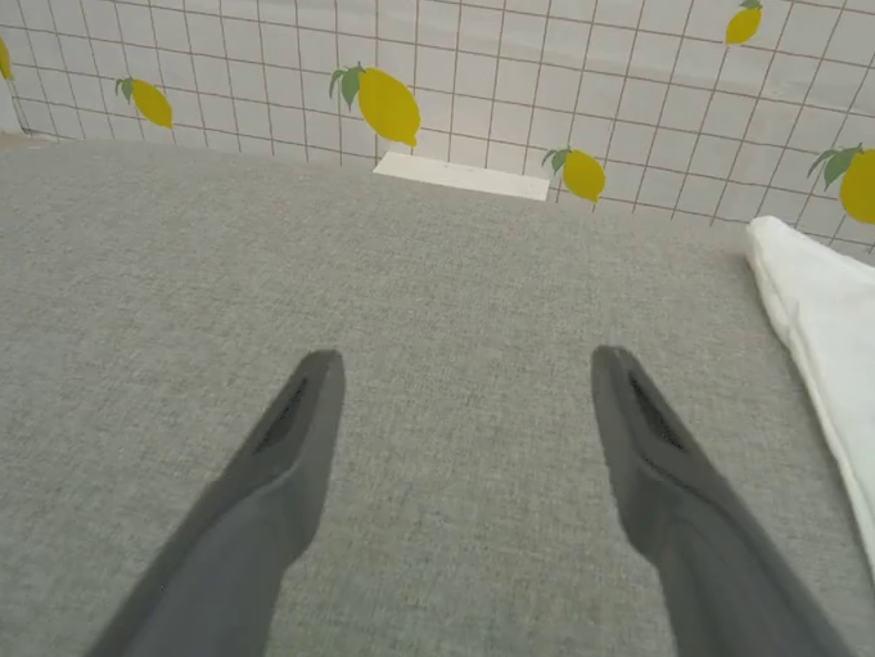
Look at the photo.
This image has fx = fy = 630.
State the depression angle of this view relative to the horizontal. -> around 38 degrees
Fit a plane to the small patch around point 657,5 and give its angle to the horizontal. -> around 89 degrees
